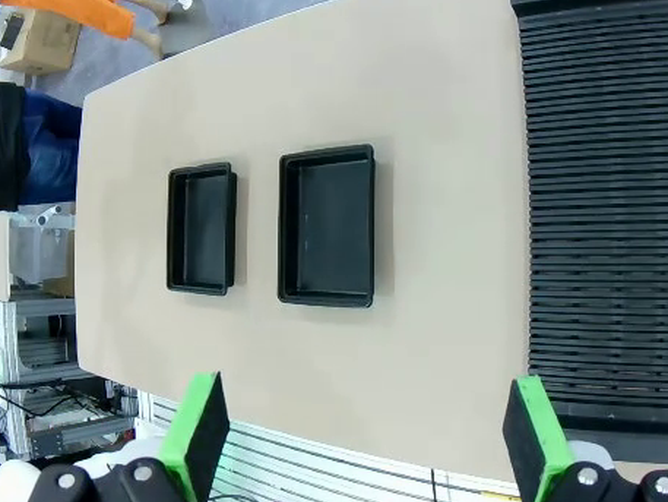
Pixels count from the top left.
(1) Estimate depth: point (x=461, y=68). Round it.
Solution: Approximately 0.56m.
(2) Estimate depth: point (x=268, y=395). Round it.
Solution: Approximately 0.72m.
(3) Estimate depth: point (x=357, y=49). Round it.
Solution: Approximately 0.64m.
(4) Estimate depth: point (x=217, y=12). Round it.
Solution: Approximately 2.08m.
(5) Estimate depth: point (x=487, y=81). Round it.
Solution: Approximately 0.54m.
